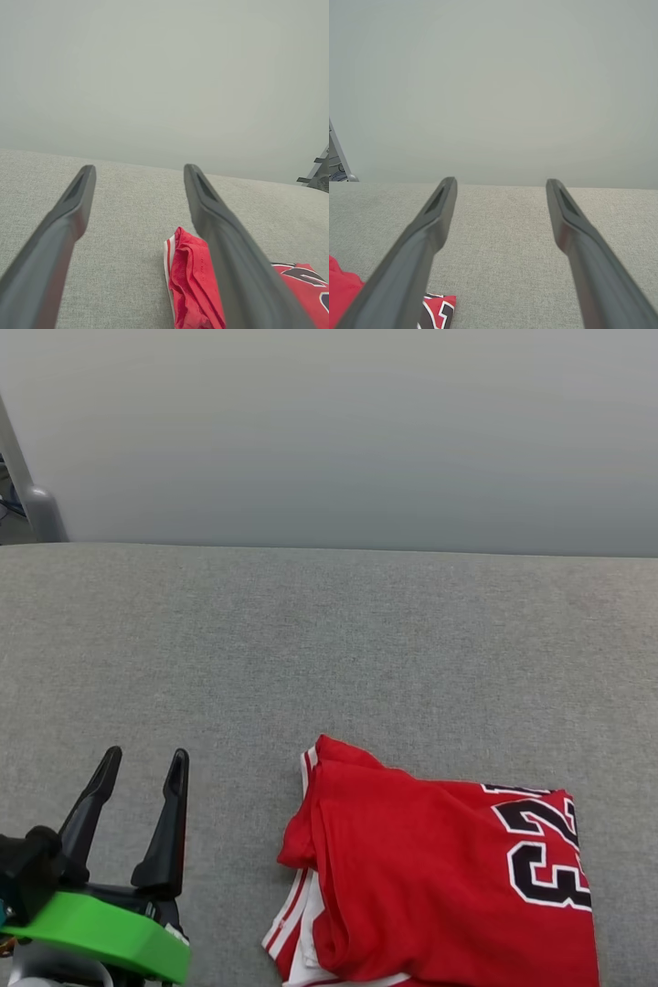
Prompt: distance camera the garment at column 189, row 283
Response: 22.5cm.

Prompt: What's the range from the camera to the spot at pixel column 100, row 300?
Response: 21.8cm.

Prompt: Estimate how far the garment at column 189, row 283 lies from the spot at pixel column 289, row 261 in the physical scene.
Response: 20.5cm.

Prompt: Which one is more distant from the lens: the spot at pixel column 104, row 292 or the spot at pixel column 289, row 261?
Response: The spot at pixel column 289, row 261.

